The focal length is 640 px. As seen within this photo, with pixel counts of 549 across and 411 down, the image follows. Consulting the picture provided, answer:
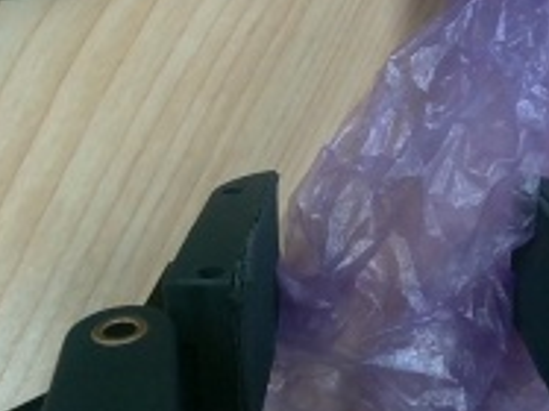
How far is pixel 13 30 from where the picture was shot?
14.4cm

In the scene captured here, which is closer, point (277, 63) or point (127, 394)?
point (127, 394)

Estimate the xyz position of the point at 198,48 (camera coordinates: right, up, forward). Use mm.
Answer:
(-16, 33, 139)

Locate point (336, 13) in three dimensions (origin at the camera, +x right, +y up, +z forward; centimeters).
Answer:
(1.4, 4.3, 14.2)

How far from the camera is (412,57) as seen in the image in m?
0.121

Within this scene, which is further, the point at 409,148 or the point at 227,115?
the point at 227,115

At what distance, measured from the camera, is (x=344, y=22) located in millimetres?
141

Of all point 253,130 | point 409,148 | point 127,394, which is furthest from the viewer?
point 253,130

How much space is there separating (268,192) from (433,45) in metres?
0.050

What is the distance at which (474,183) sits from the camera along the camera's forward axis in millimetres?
101

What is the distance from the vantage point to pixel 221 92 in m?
0.133

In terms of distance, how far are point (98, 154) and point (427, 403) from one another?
7.8 cm

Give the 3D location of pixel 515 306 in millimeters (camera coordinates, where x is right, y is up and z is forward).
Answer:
(37, -16, 95)

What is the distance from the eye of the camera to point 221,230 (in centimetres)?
8.5

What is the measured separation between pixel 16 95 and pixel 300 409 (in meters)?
0.089

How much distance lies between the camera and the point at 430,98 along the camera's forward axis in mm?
113

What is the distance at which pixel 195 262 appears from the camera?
7.8 cm

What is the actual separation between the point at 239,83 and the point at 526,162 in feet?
0.200

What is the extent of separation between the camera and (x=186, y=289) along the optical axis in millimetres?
74

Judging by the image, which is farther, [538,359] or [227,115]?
[227,115]

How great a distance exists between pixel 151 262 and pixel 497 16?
8.3 centimetres

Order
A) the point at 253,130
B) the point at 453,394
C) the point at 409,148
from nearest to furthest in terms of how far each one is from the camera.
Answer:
the point at 453,394, the point at 409,148, the point at 253,130

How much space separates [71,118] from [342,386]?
0.078m
